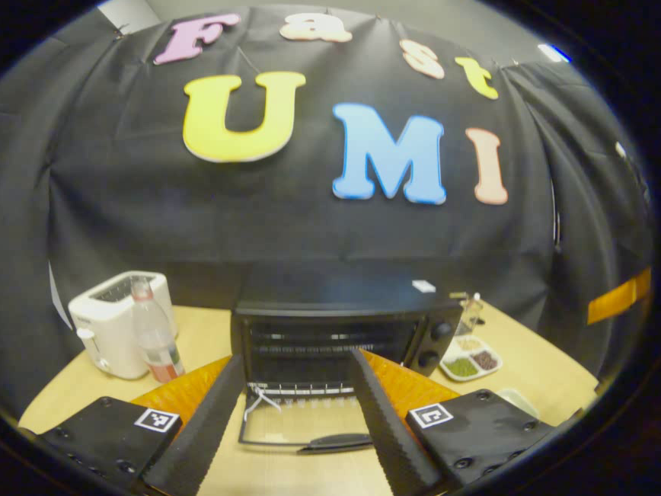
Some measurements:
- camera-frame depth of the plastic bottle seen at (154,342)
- The depth is 268 millimetres.
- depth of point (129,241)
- The depth is 504 millimetres.
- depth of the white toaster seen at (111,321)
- The depth is 253 millimetres.
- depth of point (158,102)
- The depth is 438 millimetres.
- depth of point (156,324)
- The depth is 276 millimetres.
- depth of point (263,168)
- The depth is 556 millimetres.
